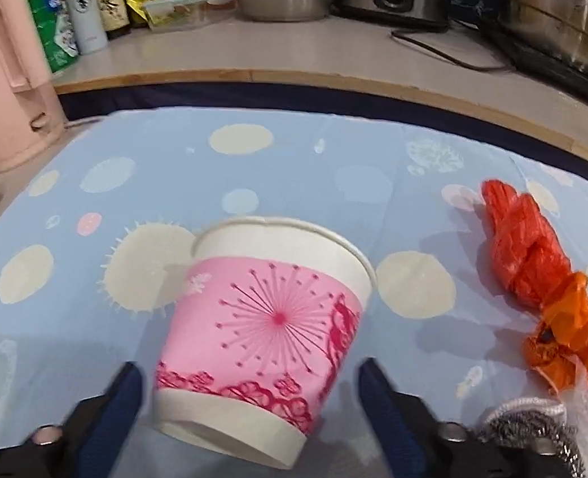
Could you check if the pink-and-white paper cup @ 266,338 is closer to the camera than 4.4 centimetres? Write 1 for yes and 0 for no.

0

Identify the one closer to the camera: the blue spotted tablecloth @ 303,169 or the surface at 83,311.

the surface at 83,311

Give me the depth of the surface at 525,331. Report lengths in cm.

Approximately 15.7 centimetres.

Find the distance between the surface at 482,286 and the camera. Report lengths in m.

Around 0.178 metres.

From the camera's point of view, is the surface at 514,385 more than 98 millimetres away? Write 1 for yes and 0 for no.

1

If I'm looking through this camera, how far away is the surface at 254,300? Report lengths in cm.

I'd say 11.6 centimetres.

